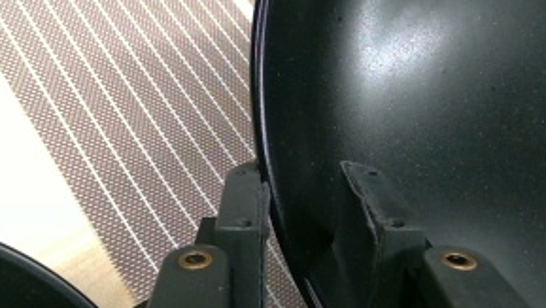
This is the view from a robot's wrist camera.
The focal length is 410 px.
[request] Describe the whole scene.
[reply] A large, glossy black object with a curved rim fills much of the right side, with two dark gripper fingers around its edge. A brownish woven item with pale stripes lies to the left on a light surface. Part of another dark, curved object shows in the bottom left corner.
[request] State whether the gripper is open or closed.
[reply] The gripper is open, with a gap between its fingers.
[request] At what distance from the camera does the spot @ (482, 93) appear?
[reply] 0.162 metres
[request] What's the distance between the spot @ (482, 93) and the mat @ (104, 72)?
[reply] 0.177 metres
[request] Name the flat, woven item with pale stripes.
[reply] A woven mat
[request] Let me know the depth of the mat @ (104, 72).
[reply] 0.213 metres
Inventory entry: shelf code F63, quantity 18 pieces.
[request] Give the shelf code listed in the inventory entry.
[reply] F63
